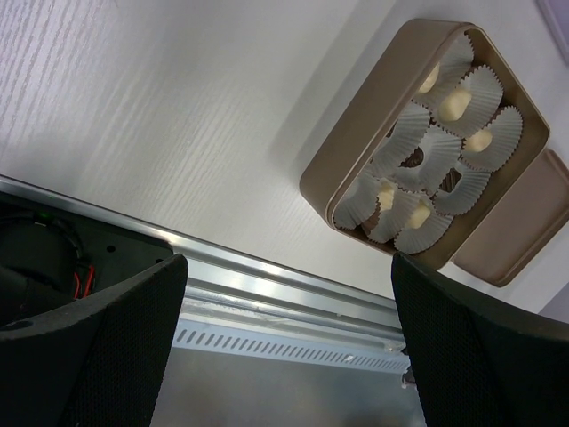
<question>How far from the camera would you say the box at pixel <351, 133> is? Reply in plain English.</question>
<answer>The box at pixel <351, 133> appears at a camera distance of 0.284 m.</answer>
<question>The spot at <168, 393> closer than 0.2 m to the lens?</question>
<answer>No</answer>
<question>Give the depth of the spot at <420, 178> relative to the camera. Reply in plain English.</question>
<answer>Relative to the camera, the spot at <420, 178> sits at a depth of 0.352 m.</answer>
